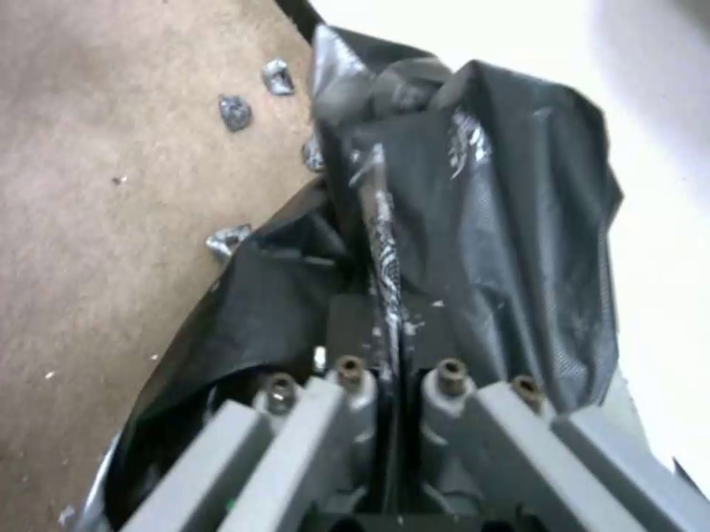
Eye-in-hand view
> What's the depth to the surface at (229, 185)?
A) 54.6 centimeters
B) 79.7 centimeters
A)
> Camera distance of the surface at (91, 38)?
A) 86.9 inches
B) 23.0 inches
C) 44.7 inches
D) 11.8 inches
B)
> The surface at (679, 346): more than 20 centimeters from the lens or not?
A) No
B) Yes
B)
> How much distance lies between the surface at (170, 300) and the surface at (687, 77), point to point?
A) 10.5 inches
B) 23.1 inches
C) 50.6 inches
B)
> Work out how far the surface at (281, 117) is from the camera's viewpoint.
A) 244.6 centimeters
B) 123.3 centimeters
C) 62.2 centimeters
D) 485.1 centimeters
C)
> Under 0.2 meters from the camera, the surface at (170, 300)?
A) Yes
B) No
B)
